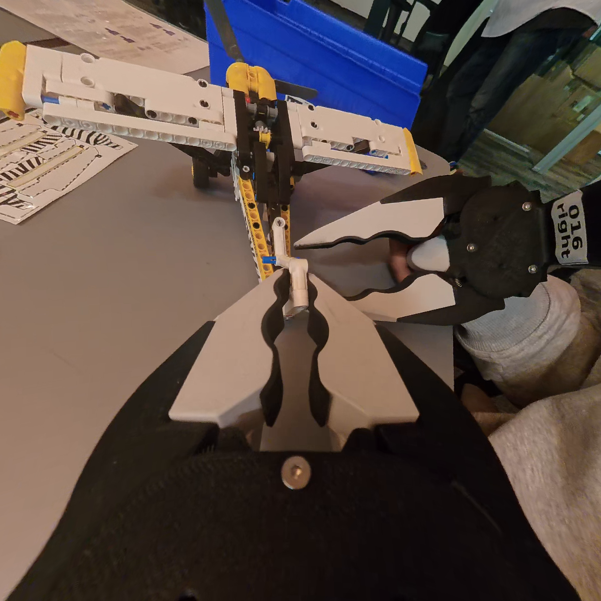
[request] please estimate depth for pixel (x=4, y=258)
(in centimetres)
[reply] 17.2 centimetres
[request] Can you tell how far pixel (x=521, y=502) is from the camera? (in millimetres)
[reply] 159 millimetres
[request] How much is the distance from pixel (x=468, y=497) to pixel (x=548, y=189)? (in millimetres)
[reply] 3991 millimetres
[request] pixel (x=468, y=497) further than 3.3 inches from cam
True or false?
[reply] false
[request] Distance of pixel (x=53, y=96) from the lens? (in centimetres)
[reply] 13.8 centimetres
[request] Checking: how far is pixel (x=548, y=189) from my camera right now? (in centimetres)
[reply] 274.3 centimetres
